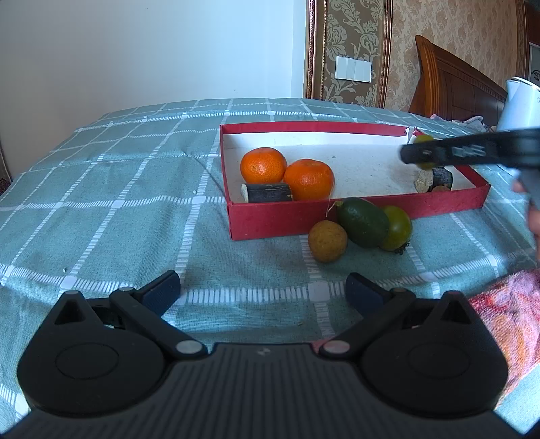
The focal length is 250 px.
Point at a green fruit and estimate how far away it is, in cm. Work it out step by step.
Pixel: (366, 224)
Edges: (348, 238), (371, 202)
Apparent span = sqrt((371 - 348)^2 + (238 - 202)^2) = 43 px
Physical span ≈ 2.9 cm
Depth = focal length * physical span / apparent span = 250 * 2.9 / 43 = 16.9 cm
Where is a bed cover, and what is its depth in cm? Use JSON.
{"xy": [126, 203], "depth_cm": 22.5}
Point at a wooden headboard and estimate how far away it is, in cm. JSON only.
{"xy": [451, 89], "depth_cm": 92.8}
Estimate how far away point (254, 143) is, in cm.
32.7
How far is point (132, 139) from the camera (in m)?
0.377
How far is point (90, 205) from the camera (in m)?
0.221
